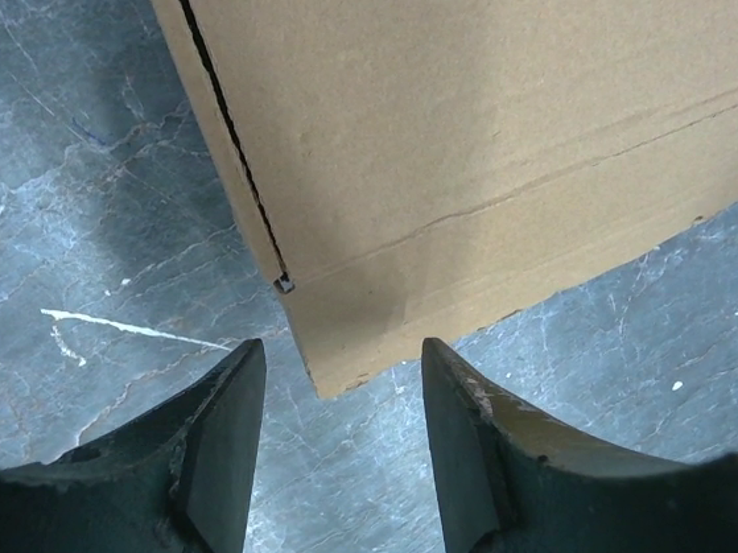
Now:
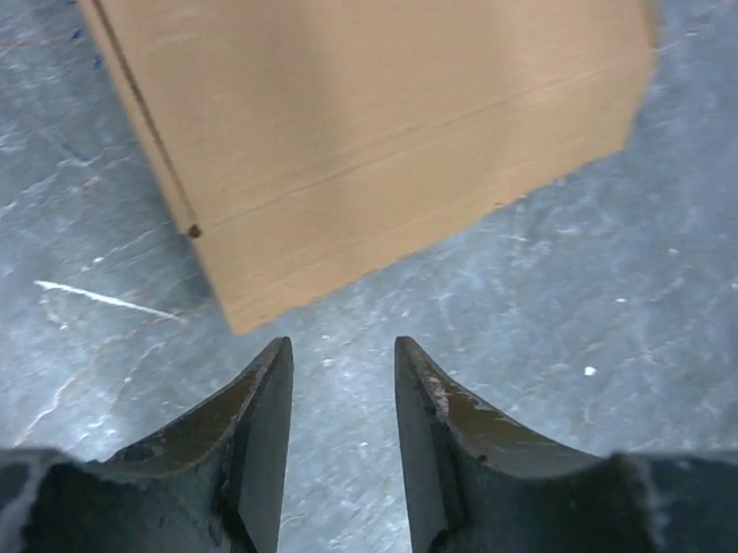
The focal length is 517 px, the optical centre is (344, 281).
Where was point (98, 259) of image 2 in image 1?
[126, 281]
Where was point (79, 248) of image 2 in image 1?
[100, 267]
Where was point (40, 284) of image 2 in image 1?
[47, 313]
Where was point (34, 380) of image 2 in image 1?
[48, 422]
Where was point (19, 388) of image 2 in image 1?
[29, 431]
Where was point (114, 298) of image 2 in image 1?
[147, 328]
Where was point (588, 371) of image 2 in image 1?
[675, 386]
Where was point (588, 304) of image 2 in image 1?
[701, 318]
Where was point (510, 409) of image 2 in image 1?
[585, 425]
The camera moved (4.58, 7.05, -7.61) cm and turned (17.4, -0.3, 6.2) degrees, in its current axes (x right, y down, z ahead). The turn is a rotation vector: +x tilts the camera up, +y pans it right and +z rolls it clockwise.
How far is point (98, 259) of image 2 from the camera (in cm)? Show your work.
Same point in image 1: (126, 281)
Lens distortion: small
Corrected for the turn = (126, 281) rotated by (-17.4, 0.3, -6.2) degrees = (127, 468)
Parallax in y = 468 - 259 = 209 px
Pixels from centre = 468 - 281 = 187 px
Depth = (focal length · move down - pixels from centre · move ahead) / parallax = (517 · 7.05 - 187 · (-7.61)) / 209 = (3644.85 - (-1423.07)) / 209 = 5067.92 / 209 = 24.2 cm
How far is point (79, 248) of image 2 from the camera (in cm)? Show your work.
Same point in image 1: (100, 267)
Lens distortion: small
Corrected for the turn = (100, 267) rotated by (-17.4, 0.3, -6.2) degrees = (101, 456)
Parallax in y = 456 - 248 = 208 px
Pixels from centre = 456 - 281 = 175 px
Depth = (focal length · move down - pixels from centre · move ahead) / parallax = (517 · 7.05 - 175 · (-7.61)) / 208 = (3644.85 - (-1331.75)) / 208 = 4976.6 / 208 = 23.9 cm
